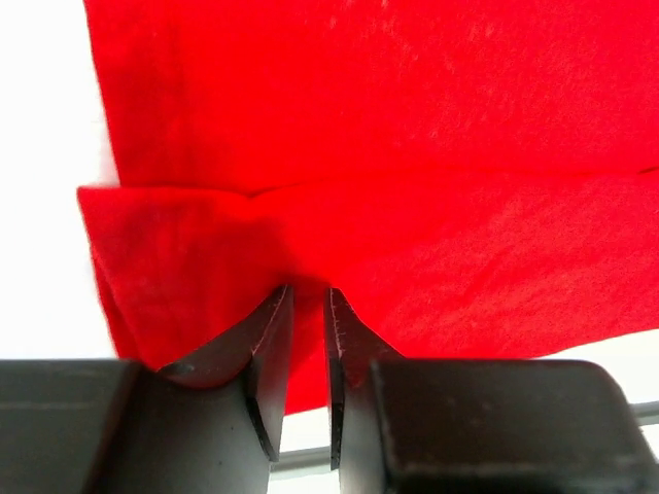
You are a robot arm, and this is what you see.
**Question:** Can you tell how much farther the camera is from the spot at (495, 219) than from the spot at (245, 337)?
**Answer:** around 0.058 m

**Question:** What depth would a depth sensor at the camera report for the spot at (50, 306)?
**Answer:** around 0.130 m

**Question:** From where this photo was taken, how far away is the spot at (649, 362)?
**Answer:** around 0.272 m

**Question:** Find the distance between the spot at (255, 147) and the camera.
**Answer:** around 0.119 m

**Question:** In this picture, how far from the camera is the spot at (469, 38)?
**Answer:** around 0.116 m

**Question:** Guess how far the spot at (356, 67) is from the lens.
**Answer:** around 0.113 m

